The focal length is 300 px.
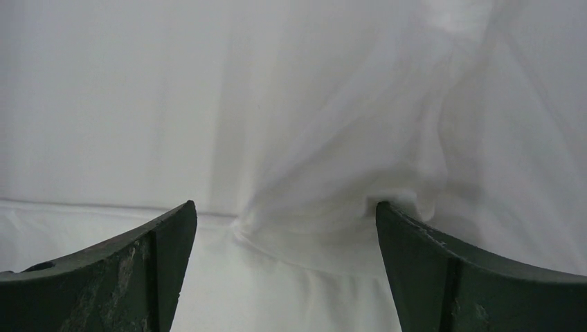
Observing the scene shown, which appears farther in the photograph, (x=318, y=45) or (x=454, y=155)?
(x=318, y=45)

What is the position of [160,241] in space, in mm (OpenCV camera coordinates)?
(-48, 26, 107)

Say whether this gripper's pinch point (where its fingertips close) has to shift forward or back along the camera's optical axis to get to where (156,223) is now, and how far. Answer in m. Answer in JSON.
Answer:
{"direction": "back", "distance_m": 0.037}

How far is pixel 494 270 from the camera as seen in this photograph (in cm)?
7.0

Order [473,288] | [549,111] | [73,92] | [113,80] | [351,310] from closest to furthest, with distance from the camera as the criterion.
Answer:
1. [473,288]
2. [549,111]
3. [351,310]
4. [113,80]
5. [73,92]

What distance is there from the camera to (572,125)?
125mm

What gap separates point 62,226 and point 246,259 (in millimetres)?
194

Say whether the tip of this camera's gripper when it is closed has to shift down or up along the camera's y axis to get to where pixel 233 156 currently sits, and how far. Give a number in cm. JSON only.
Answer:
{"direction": "up", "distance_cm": 2.8}

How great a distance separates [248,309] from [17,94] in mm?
331

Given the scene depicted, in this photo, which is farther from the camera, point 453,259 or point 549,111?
point 549,111

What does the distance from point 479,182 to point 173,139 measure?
19.2 centimetres

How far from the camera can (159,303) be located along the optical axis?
107mm

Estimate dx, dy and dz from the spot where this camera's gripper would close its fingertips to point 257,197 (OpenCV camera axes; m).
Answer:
(-0.019, -0.002, 0.036)

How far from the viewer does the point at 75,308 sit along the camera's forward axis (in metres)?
0.07

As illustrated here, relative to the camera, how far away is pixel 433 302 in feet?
0.30

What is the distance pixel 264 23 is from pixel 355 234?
0.462 feet

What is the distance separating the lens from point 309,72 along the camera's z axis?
6.89 inches

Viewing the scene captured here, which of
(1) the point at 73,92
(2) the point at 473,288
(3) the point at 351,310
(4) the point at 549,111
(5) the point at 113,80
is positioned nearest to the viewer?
(2) the point at 473,288

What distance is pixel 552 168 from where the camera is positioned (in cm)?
12.7

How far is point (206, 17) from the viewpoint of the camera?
20.8 cm

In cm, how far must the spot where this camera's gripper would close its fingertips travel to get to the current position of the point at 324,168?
3.5

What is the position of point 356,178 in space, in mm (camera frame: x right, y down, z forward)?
(34, 6, 161)

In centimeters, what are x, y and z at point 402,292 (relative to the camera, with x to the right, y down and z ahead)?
(4.2, 4.8, 11.5)

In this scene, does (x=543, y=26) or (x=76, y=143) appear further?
(x=76, y=143)

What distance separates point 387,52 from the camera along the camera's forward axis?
158mm

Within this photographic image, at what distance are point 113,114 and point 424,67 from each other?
0.23m

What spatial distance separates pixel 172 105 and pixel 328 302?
17.0 centimetres
